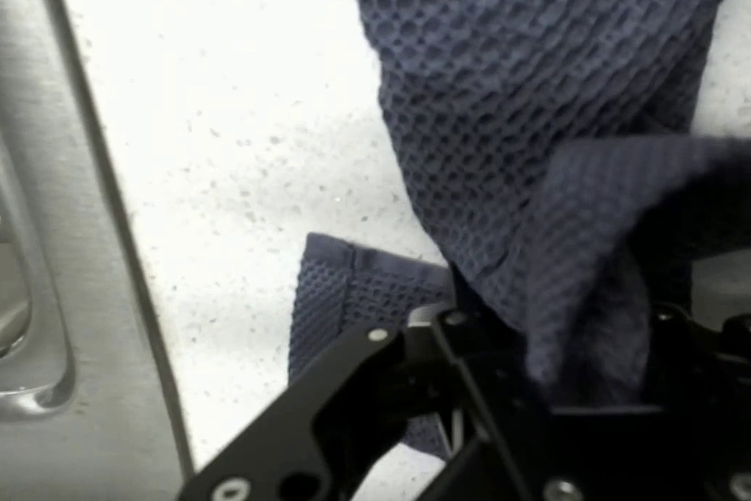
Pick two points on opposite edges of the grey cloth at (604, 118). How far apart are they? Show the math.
True size ~ 8.5 cm
Edges: (430, 235), (706, 51)
Apparent size = sqrt((706 - 430)**2 + (235 - 51)**2) = 332 px
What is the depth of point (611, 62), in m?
0.12
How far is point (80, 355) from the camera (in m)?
0.21
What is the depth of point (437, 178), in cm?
13.9
